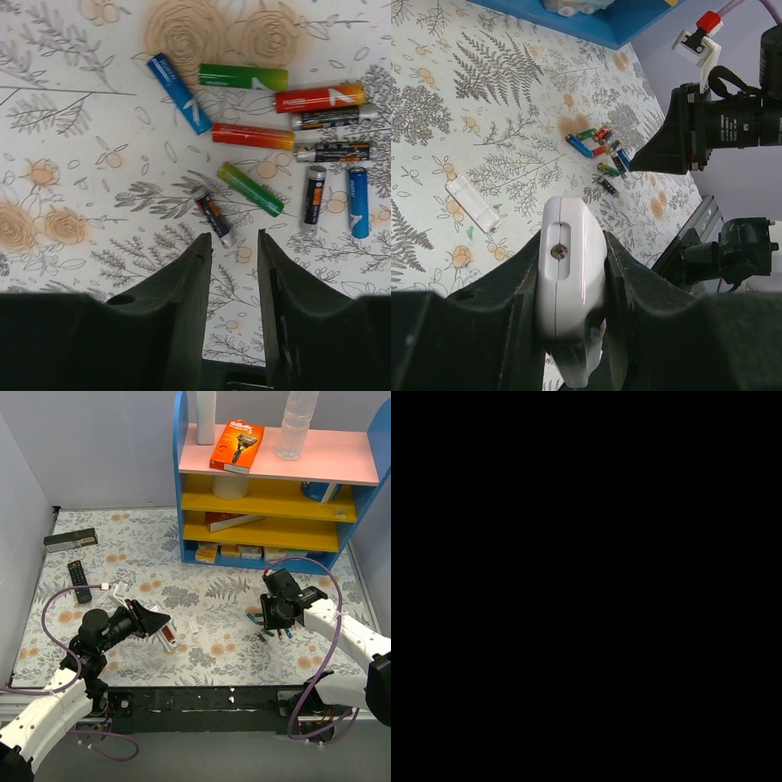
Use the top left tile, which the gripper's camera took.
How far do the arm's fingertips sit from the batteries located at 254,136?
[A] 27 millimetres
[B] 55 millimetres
[B] 55 millimetres
